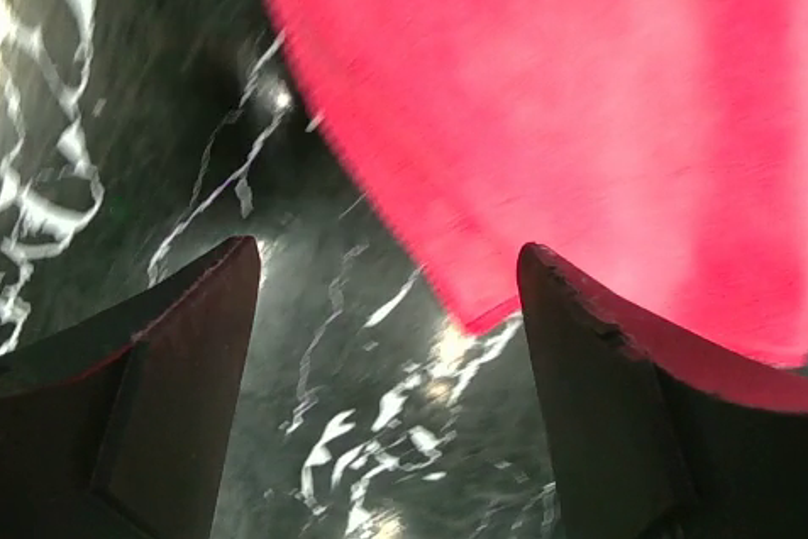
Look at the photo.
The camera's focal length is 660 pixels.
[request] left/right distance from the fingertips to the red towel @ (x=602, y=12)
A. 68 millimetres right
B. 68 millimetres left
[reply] A. 68 millimetres right
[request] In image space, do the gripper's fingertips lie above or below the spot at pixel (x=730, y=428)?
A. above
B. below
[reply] A. above
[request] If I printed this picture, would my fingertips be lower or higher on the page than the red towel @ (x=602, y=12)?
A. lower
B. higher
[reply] A. lower
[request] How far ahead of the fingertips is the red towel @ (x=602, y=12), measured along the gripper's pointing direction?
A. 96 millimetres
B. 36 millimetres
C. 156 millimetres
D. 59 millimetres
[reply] A. 96 millimetres
